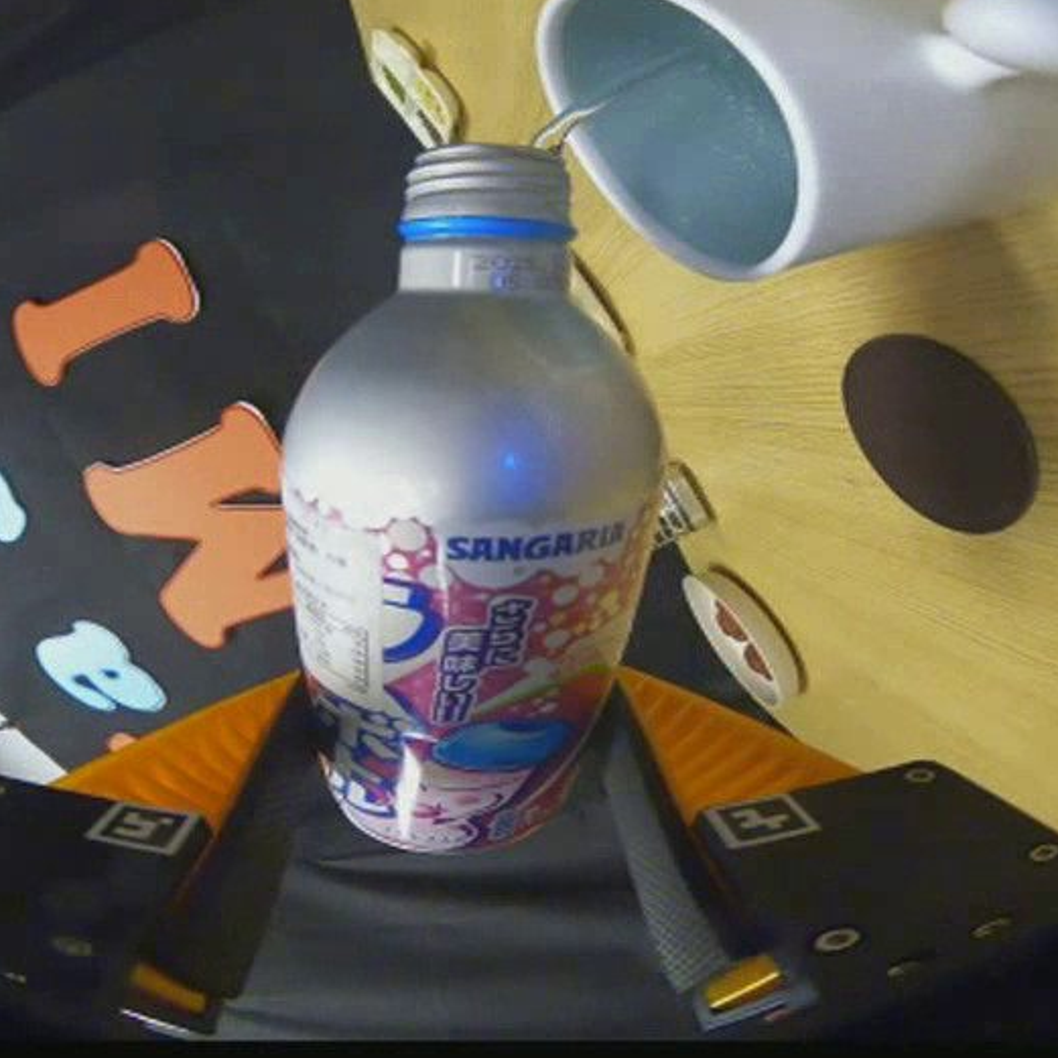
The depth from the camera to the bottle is nine centimetres.
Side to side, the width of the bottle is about six centimetres.
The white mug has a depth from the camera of seven centimetres.
